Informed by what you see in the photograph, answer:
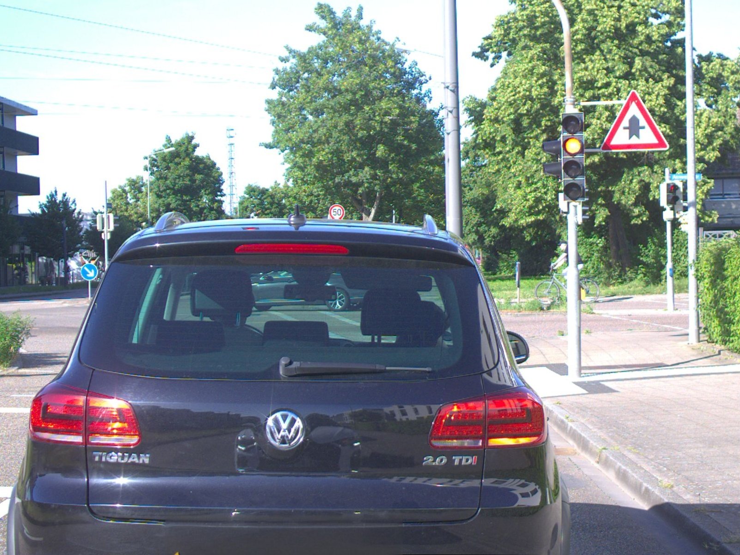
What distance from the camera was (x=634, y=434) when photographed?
43.0 ft

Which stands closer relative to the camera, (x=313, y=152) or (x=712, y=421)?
(x=712, y=421)

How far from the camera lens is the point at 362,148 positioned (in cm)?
6842

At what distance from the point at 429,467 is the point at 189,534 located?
2.38ft

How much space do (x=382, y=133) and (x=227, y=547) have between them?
62130mm

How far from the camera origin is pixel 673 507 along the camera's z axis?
31.0ft

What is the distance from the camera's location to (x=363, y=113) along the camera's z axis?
218 feet

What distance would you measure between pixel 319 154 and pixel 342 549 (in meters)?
63.4

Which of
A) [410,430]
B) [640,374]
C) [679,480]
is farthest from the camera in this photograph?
[640,374]

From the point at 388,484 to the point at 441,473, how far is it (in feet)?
0.53

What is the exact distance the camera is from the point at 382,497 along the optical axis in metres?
4.67

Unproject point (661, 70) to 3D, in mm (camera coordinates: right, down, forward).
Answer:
(9086, -6397, 49247)

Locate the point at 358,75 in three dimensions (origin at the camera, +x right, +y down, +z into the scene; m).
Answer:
(-0.48, -8.59, 67.83)

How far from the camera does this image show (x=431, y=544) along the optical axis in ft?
15.2

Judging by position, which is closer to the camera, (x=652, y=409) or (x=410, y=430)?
(x=410, y=430)

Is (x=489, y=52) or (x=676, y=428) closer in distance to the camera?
(x=676, y=428)

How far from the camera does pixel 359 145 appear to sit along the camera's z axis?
68157 mm

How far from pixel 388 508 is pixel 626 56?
46226mm

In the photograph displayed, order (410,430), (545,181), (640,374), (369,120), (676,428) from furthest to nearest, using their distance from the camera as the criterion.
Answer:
1. (369,120)
2. (545,181)
3. (640,374)
4. (676,428)
5. (410,430)

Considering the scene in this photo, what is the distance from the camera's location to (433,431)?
4609 millimetres

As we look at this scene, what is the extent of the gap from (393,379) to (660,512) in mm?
5470

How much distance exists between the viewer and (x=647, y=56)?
166 feet

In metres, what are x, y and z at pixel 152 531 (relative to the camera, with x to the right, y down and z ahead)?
(-0.63, 0.73, 4.61)
